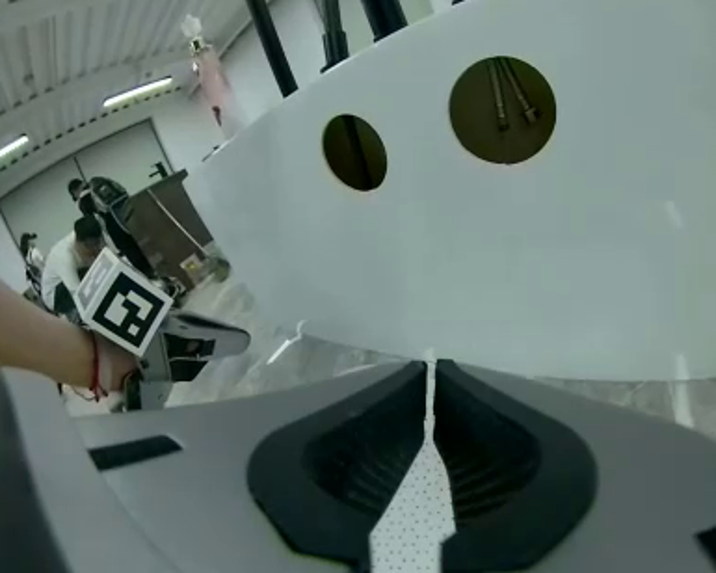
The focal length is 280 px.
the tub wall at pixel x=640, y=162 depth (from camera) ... 15.3 centimetres
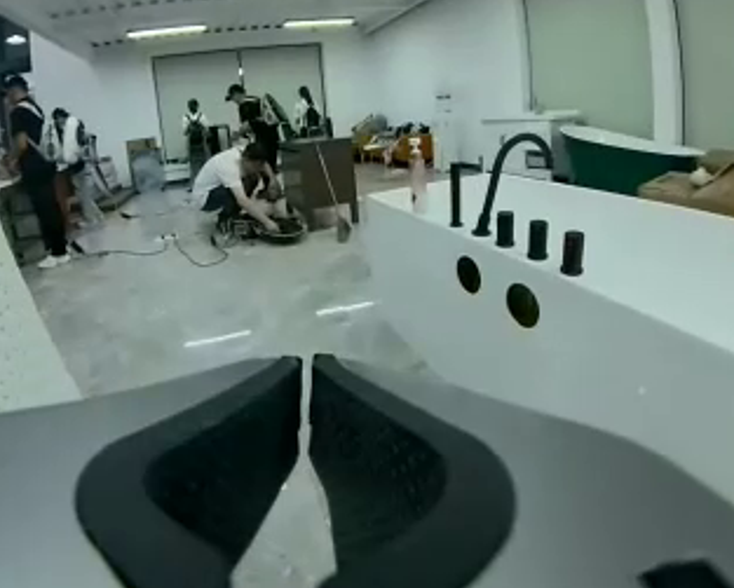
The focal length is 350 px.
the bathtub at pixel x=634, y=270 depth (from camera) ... 69.3 centimetres
